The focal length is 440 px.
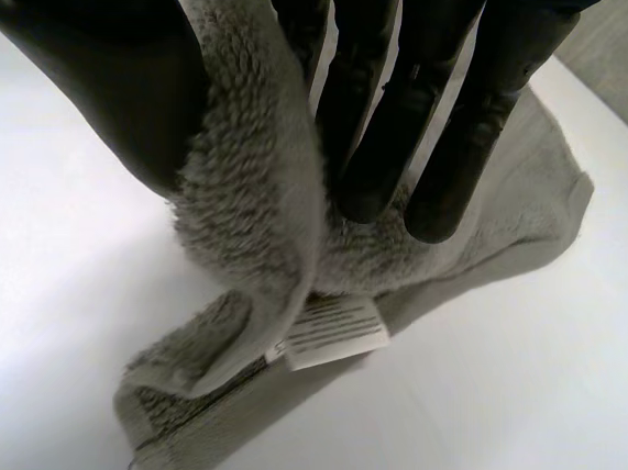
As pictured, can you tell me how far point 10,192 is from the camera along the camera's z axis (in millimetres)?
225

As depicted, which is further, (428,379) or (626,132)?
(626,132)

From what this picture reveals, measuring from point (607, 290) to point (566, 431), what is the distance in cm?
15.4

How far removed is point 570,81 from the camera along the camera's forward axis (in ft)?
1.88

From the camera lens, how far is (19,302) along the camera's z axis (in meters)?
0.20

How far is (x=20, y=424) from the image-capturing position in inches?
7.08

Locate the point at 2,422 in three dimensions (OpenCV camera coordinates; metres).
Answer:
(-0.132, 0.079, 0.178)

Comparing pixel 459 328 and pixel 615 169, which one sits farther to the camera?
pixel 615 169

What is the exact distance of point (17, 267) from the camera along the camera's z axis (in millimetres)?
209

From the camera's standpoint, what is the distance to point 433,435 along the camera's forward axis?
244 mm

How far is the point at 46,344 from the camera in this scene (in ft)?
0.65

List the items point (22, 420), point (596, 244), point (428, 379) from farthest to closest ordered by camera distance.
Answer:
1. point (596, 244)
2. point (428, 379)
3. point (22, 420)

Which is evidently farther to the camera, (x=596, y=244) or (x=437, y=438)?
(x=596, y=244)

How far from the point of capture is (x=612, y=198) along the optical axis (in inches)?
17.88

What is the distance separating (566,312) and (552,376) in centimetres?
6.4

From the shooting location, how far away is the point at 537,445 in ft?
0.86

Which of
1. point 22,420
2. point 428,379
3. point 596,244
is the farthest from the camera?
point 596,244

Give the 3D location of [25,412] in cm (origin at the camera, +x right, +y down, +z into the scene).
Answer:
(-12.4, 7.7, 18.2)

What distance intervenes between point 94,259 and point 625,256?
17.58 inches

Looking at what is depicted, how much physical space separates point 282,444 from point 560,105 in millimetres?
513

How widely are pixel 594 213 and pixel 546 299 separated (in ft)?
0.50

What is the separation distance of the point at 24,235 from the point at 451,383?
25.4 centimetres

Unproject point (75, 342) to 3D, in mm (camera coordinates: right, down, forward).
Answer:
(-114, 51, 202)
